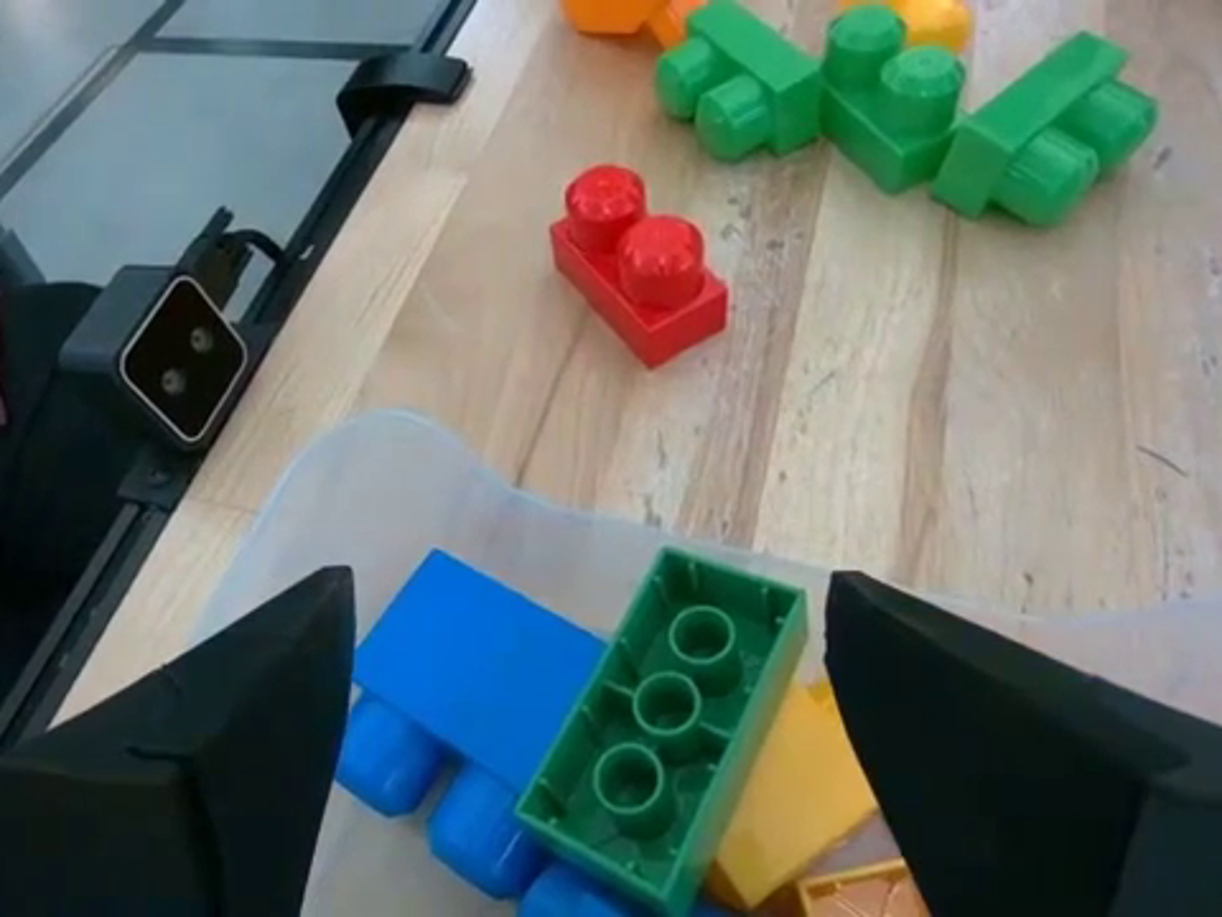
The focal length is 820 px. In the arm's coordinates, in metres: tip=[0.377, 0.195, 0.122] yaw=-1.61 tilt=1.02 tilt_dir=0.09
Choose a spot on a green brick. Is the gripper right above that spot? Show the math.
Green brick: pixel (1065, 123)
Going straight down, the gripper lands at: (633, 731)
Gap right in the image ≈ 0.154 m
Gap up in the image ≈ 0.198 m
Image right, in the arm's axes = (cos(yaw), sin(yaw)) = (cos(-1.61), sin(-1.61)) = (-0.039, -0.999)
Image up, in the arm's axes = (-sin(yaw), cos(yaw)) = (0.999, -0.039)
Move = gap right × image right + gap up × image up = 0.154 × (-0.039, -0.999) + 0.198 × (0.999, -0.039) = (0.192, -0.162) m
Goal = tip + move = (0.377, 0.195) + (0.192, -0.162) = (0.569, 0.033) m
Length of the move = √(0.192² + (-0.162)²) = 0.251 m
Lined up (within 0.02 m)? 0.251 ≥ 0.02, so no
